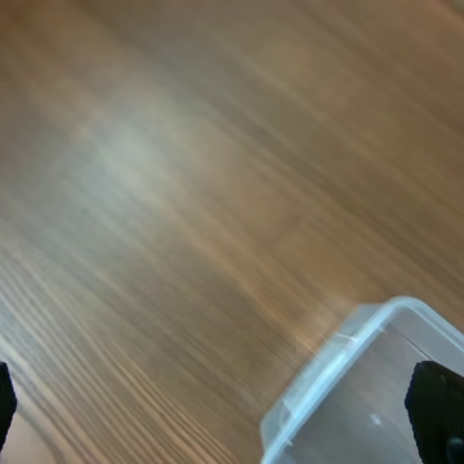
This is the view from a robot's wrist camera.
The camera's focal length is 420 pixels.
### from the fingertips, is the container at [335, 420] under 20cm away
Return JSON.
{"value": false}

